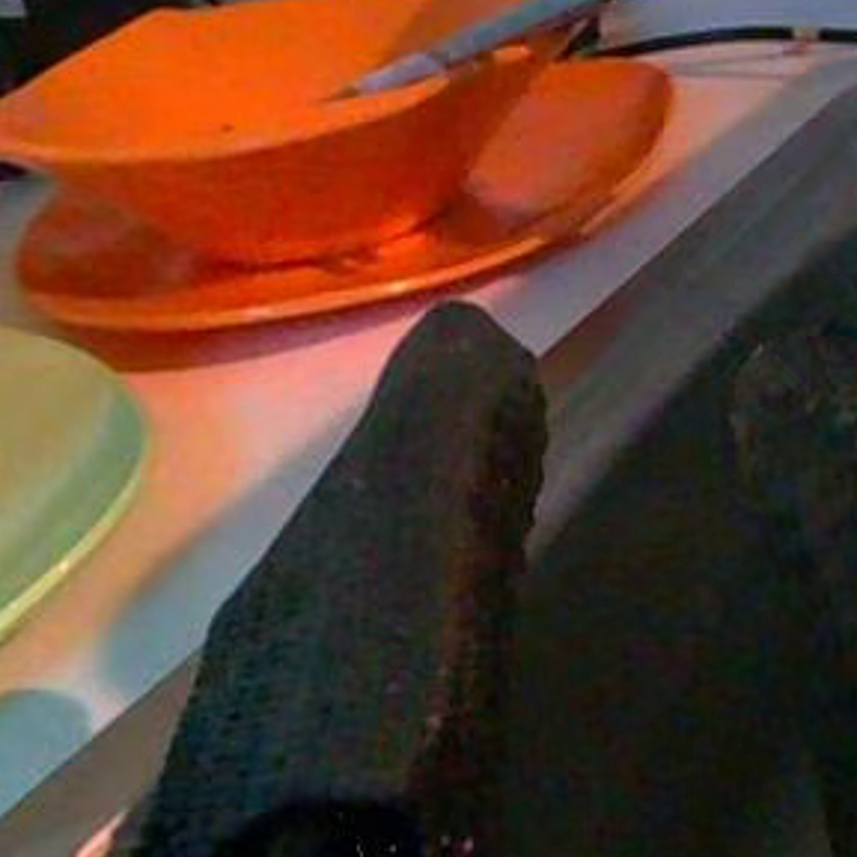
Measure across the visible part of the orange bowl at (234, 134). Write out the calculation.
True size ≈ 12.9 cm
Endpoints: (26, 164), (521, 94)
Size in the image = √((521 - 26)² + (164 - 94)²) = 500 px
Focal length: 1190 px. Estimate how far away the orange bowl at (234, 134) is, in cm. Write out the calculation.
Distance from the camera = focal length × true size / size in the image = 1190 × 12.9 / 500 = 30.7 cm
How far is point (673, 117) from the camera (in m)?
0.419
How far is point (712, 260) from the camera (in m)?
0.319
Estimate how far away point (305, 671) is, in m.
0.061
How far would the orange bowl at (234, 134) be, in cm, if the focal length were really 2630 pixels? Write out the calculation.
Distance from the camera = focal length × true size / size in the image = 2630 × 12.9 / 500 = 67.9 cm
